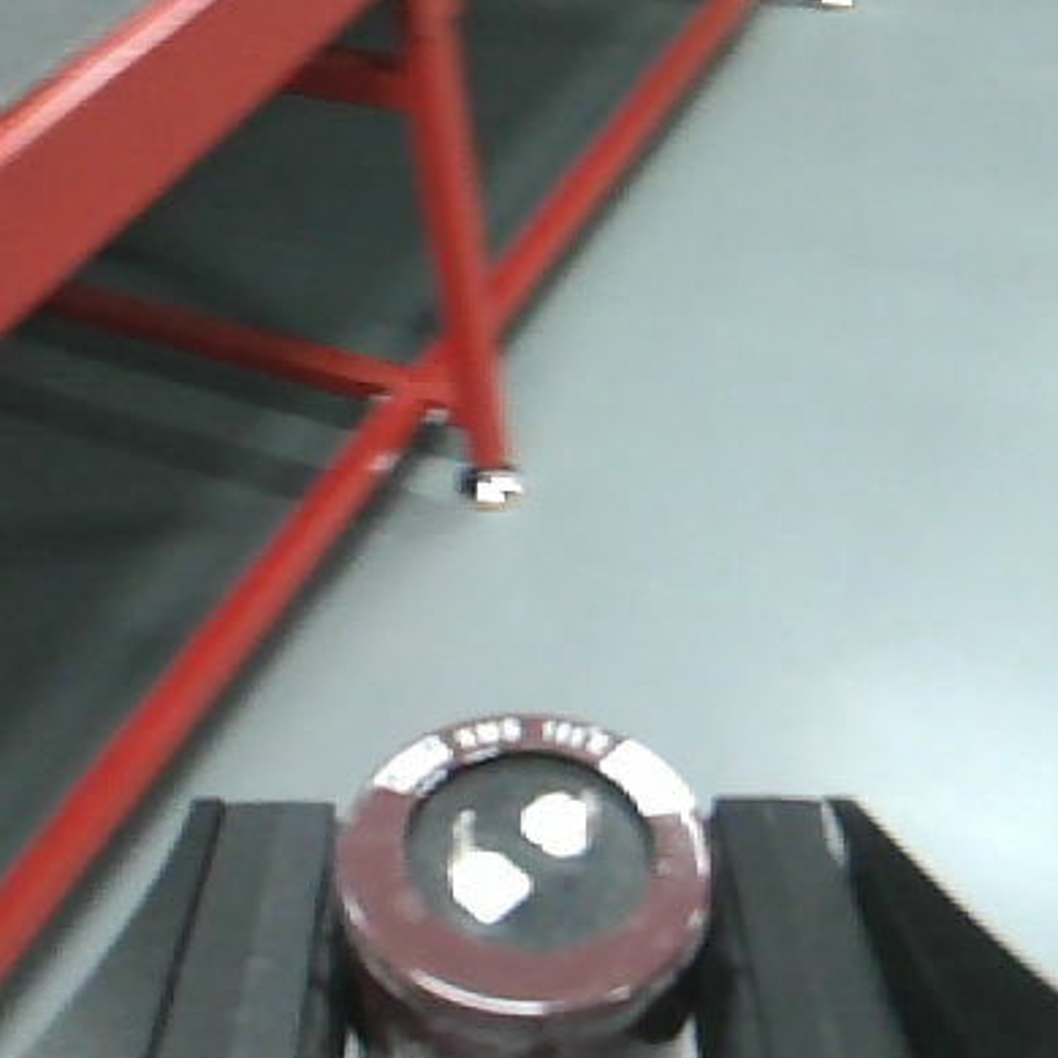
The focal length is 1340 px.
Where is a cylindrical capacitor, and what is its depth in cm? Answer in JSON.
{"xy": [524, 855], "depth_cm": 11.4}
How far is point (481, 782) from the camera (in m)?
0.12
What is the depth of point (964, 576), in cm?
147.3
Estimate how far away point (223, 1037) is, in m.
0.10
